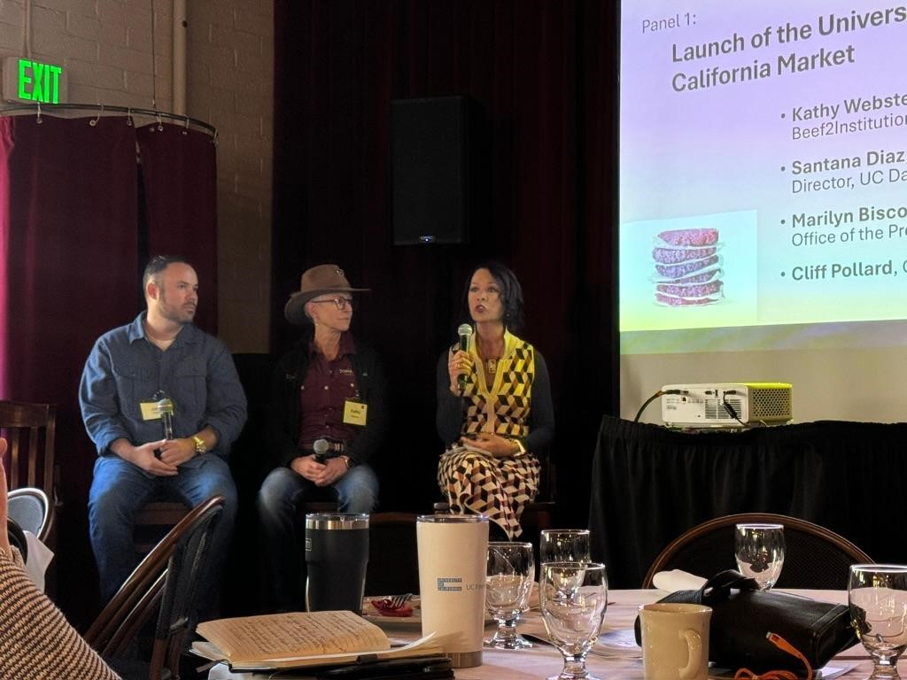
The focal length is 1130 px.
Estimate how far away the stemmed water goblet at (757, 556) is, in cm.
150.7
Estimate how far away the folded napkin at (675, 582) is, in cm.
154.0
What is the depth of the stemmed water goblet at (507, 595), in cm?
134.5
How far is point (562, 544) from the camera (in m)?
1.449
